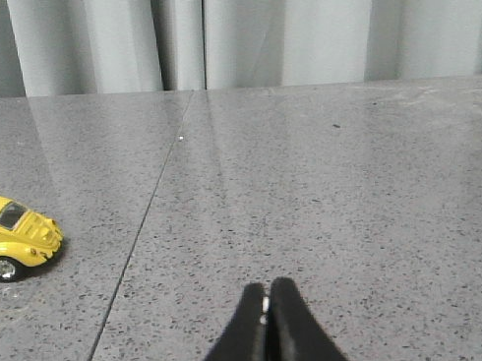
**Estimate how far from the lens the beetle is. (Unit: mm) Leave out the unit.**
273

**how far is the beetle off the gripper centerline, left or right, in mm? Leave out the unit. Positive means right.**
-151

